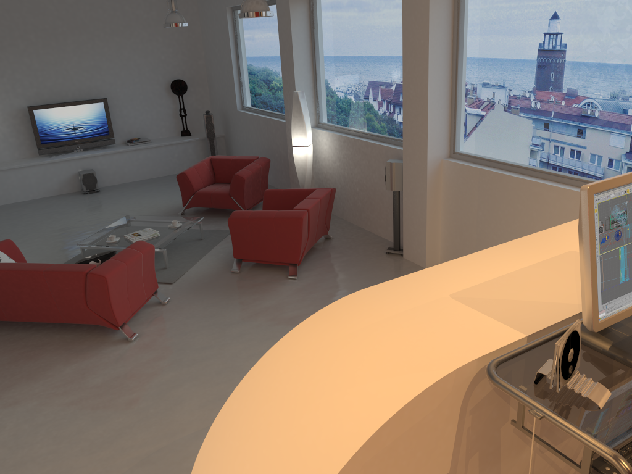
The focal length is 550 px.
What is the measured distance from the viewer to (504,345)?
4.75 feet

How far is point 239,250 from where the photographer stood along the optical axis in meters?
6.25

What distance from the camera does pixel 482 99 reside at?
5.22 meters

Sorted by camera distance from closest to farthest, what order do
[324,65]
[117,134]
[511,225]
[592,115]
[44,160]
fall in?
[592,115] < [511,225] < [324,65] < [44,160] < [117,134]

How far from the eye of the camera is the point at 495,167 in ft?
17.2

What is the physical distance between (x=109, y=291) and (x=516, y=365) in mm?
4065

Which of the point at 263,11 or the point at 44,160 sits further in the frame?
the point at 44,160

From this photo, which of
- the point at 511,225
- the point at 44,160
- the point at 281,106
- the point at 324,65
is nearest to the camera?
the point at 511,225

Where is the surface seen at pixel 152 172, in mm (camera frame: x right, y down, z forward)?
(-3202, -1265, 10735)

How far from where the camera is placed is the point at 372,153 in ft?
22.3

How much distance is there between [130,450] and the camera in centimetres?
365

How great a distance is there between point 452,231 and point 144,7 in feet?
25.7

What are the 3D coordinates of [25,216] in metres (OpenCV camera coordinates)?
(-4.68, -0.32, 8.82)

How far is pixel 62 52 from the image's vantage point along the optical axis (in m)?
9.91

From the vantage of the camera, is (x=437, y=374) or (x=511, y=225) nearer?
(x=437, y=374)

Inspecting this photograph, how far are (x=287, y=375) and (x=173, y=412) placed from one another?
9.05ft

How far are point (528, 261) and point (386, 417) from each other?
0.92 m

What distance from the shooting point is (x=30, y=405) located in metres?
4.18

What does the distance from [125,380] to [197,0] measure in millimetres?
8680

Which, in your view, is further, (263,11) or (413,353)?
(263,11)

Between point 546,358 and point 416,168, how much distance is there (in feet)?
14.9

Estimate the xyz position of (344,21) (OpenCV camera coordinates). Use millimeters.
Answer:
(354, -2718, 6897)

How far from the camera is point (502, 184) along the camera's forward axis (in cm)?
509
